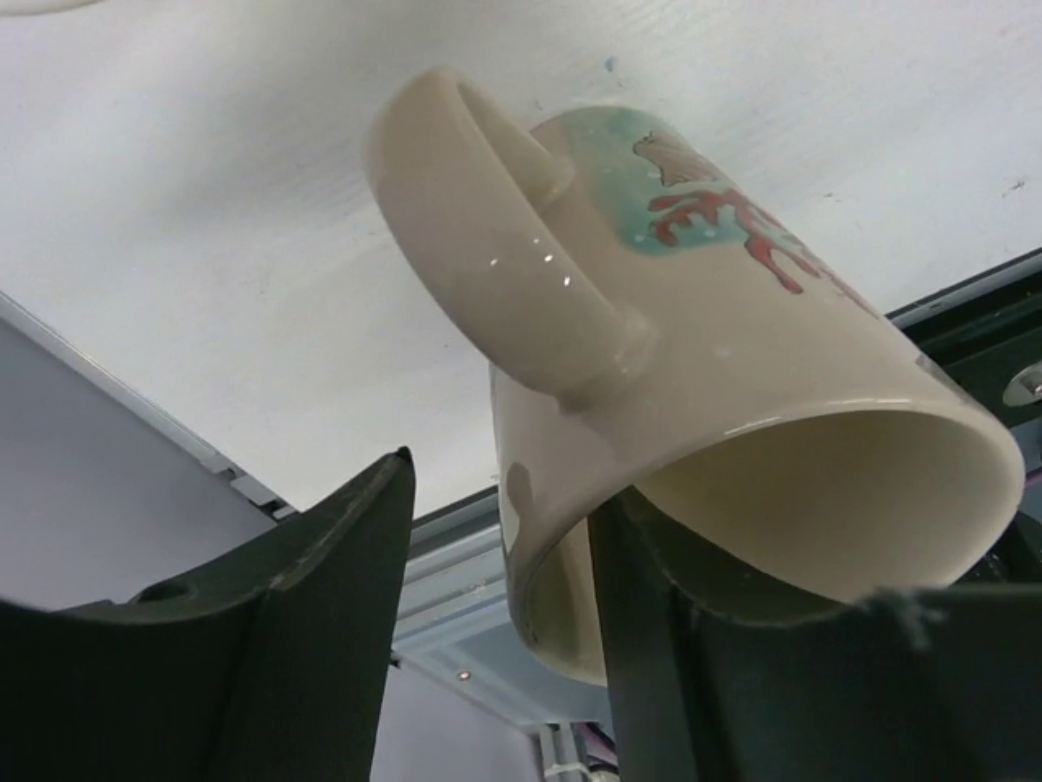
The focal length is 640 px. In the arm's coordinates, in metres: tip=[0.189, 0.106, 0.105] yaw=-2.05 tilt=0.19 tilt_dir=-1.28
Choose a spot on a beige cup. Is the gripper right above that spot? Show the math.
Beige cup: at (674, 349)
Going straight down, the gripper lands at: (496, 471)
Error right in the picture: about 0.026 m
Error up in the picture: about 0.053 m
Picture right, in the arm's axes = (cos(yaw), sin(yaw)) = (cos(-2.05), sin(-2.05)) = (-0.461, -0.887)
Picture up, in the arm's axes = (-sin(yaw), cos(yaw)) = (0.887, -0.461)
Move = error right * picture right + error up * picture up = 0.026 * (-0.461, -0.887) + 0.053 * (0.887, -0.461) = (0.035, -0.047) m
Goal = tip + move = (0.189, 0.106) + (0.035, -0.047) = (0.224, 0.059) m
Length of the move = sqrt(0.035^2 + (-0.047)^2) = 0.059 m
Lined up (within 0.02 m)? 0.059 >= 0.02, so no
